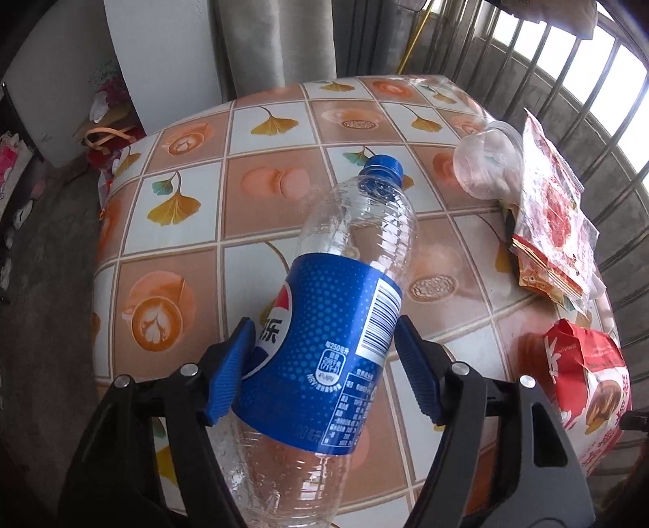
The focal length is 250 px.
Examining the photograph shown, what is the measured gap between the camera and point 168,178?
20.1cm

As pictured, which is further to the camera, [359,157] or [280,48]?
[280,48]

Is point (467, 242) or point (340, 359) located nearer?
point (340, 359)

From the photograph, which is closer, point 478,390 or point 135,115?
point 478,390

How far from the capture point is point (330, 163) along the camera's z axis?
0.220 m

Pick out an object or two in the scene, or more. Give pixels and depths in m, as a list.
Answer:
- blue-labelled plastic bottle (336, 317): 0.087 m
- bench (194, 227): 0.178 m

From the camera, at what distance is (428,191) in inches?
8.44

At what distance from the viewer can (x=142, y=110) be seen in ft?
1.674

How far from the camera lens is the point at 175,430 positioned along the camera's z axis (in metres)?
0.045

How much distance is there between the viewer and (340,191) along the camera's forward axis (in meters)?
0.125

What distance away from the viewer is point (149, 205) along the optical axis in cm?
18.5

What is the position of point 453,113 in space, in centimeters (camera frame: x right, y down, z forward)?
(20.2, -23.1, 30.8)

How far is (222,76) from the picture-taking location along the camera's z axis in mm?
514

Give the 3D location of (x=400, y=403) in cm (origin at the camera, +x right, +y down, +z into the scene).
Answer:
(4.7, 9.0, 13.2)

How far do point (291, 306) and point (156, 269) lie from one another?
13.3cm

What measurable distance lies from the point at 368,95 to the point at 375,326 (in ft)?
1.093

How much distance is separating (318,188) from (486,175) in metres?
0.158

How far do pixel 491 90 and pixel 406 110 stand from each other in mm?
1024
